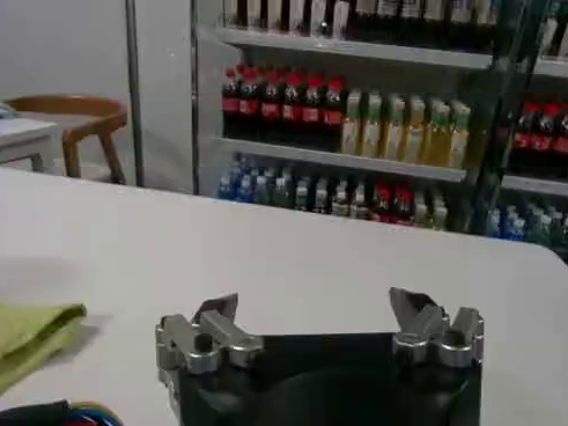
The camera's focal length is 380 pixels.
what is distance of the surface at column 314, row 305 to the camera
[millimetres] Its depth is about 410 millimetres.
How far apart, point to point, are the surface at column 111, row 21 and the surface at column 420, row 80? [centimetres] About 151.2 centimetres, straight-line.
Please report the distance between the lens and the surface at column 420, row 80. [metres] Roughly 1.513 metres.
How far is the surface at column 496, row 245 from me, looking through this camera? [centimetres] Somewhere near 57.9 centimetres.
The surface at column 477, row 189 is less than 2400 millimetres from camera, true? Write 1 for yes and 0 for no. 1
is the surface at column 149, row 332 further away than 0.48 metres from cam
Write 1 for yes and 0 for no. 0
